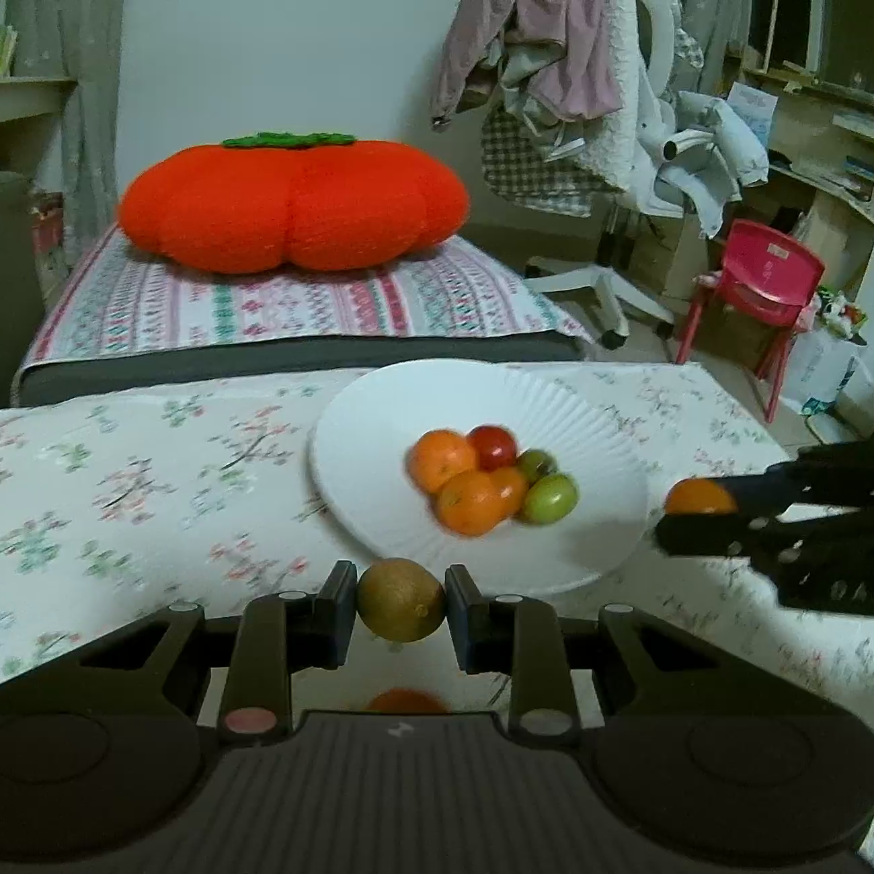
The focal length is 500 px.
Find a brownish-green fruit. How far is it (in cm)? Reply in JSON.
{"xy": [399, 626], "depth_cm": 14.0}
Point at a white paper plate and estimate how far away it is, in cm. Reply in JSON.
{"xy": [556, 410], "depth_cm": 35.9}
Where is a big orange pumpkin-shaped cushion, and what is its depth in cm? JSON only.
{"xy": [294, 202], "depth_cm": 36.5}
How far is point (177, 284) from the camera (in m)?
0.402
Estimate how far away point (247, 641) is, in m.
0.085
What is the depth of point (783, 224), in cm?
109.9
